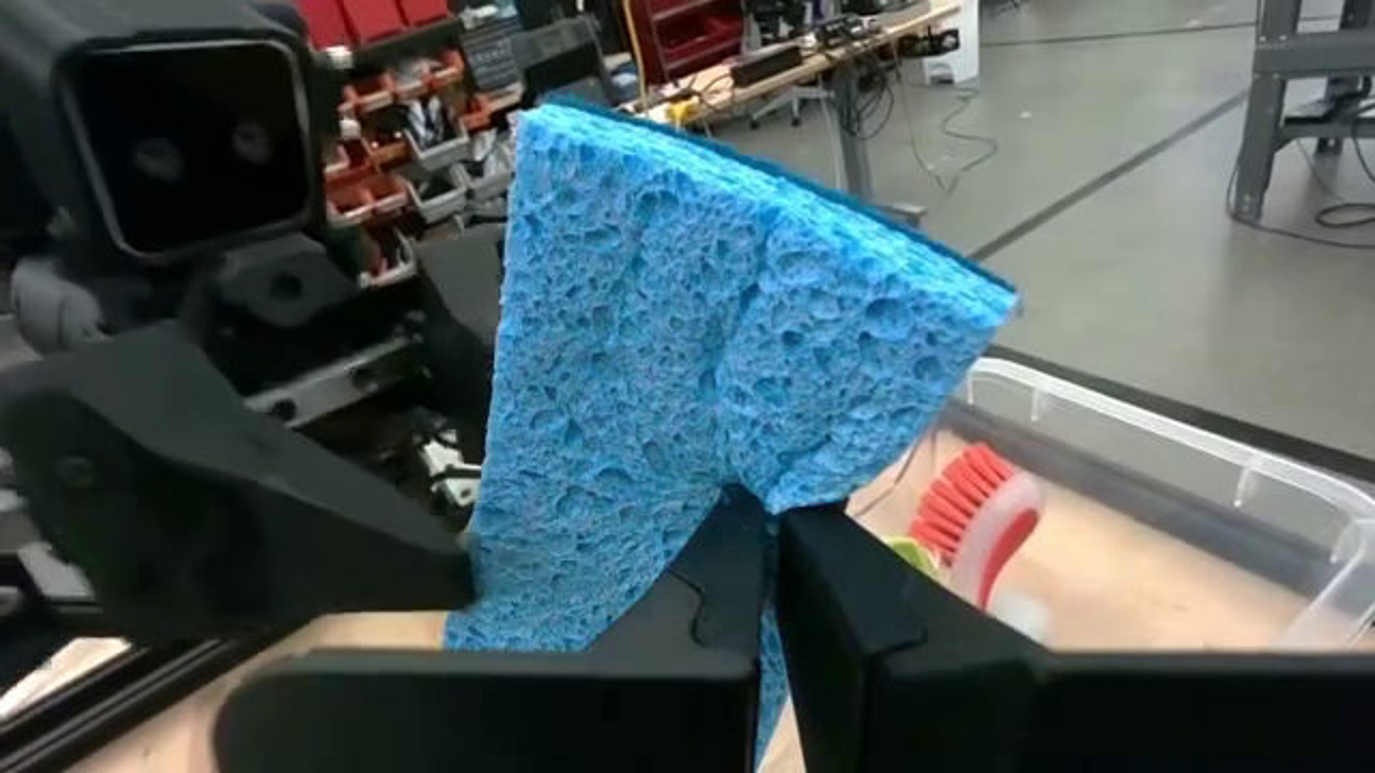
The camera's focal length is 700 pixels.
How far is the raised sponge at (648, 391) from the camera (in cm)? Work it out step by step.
Real size ≈ 6.2 cm
Endpoints: (495, 370), (924, 430)
Size in pixels = √((924 - 495)² + (430 - 370)²) = 433 px
Distance = focal length × real size / size in pixels = 700 × 6.2 / 433 = 10.0 cm
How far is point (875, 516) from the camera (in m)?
0.383
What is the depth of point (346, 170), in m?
1.958
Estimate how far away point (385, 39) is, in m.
1.863
